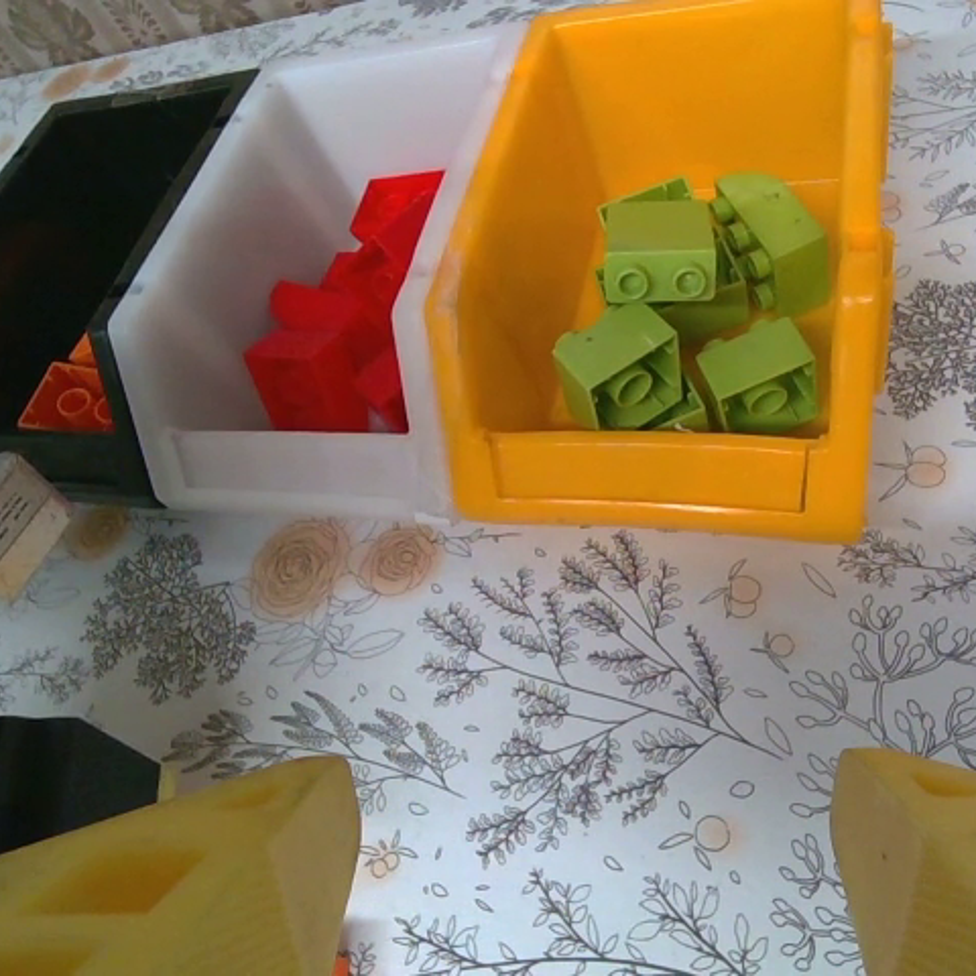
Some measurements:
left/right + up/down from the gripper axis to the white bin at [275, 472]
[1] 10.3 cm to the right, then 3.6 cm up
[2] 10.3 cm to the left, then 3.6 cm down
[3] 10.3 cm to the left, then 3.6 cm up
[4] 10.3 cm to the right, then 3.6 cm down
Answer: 2
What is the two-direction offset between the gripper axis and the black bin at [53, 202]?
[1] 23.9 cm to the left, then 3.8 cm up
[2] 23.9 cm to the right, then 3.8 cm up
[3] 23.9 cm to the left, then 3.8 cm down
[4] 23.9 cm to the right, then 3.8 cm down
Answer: 1
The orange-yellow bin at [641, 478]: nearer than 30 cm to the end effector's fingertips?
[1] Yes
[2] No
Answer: 1
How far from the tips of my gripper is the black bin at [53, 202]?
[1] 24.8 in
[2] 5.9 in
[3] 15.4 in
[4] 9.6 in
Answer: 3
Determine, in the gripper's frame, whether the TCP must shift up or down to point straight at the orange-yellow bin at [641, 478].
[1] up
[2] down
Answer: 2
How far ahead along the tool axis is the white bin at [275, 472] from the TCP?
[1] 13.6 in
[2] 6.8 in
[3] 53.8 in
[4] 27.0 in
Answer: 2
